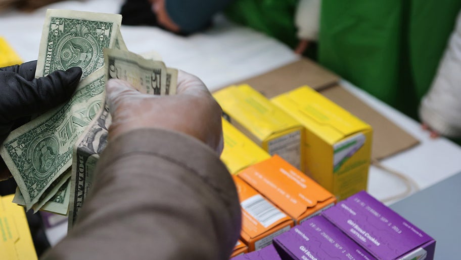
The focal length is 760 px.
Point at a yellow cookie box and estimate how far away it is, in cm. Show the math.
Location: (331, 142)
Opposite edges: (297, 88), (360, 189)
Size in pixels = sqrt((360 - 297)**2 + (189 - 88)**2) = 119 px
Physical size ~ 13.9 cm
Depth = focal length * physical size / size in pixels = 760 * 13.9 / 119 = 88.8 cm
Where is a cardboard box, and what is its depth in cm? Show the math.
Location: (337, 96)
Opposite edges: (272, 70), (415, 144)
Size in pixels = sqrt((415 - 272)**2 + (144 - 70)**2) = 161 px
Physical size ~ 24.1 cm
Depth = focal length * physical size / size in pixels = 760 * 24.1 / 161 = 113.8 cm
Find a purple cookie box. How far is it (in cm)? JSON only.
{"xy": [392, 254], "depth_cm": 68.5}
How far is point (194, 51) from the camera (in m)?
1.34
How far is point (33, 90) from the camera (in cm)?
68.7
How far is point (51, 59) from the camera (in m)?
0.72
